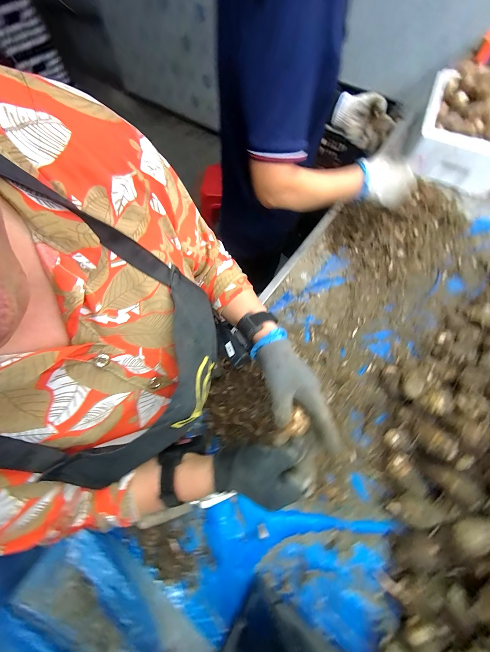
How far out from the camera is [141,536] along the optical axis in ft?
1.249

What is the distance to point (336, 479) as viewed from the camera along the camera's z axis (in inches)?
16.82

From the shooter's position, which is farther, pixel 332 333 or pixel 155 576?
pixel 332 333

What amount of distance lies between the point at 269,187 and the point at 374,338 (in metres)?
0.398

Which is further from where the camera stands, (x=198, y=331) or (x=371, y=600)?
(x=371, y=600)

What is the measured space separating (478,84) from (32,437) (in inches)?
54.96

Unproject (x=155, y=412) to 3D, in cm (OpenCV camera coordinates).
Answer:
(-10.2, 9.9, 27.0)

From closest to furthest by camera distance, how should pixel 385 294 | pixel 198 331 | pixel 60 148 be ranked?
pixel 60 148 < pixel 198 331 < pixel 385 294

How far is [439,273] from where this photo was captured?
0.621m

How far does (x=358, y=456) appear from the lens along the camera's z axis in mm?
435

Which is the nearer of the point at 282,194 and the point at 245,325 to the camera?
the point at 245,325

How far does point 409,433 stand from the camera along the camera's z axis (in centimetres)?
42.6

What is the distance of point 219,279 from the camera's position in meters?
0.376

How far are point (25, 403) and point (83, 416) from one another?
45mm

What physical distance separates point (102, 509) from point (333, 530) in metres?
0.357

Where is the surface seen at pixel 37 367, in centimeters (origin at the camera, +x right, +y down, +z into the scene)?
(-14.4, 2.9, 16.4)

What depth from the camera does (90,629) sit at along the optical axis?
341 mm

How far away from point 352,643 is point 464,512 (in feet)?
0.832

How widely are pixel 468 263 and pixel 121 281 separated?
35.30 inches

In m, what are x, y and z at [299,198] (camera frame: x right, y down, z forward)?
(0.110, -0.258, 0.478)

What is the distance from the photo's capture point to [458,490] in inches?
14.94

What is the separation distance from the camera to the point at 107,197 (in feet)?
0.596

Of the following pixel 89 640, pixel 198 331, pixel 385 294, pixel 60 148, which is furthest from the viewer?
pixel 385 294
